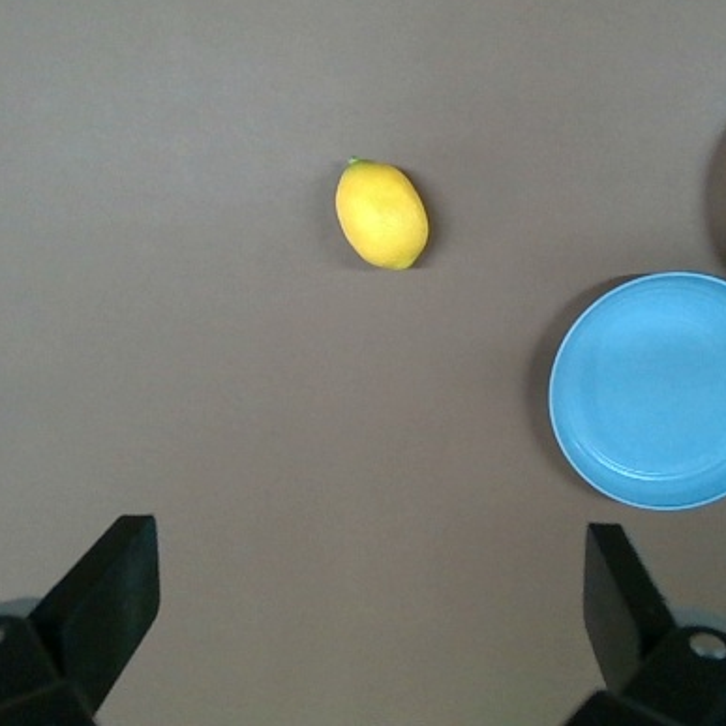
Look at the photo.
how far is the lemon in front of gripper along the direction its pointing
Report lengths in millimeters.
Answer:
379mm.
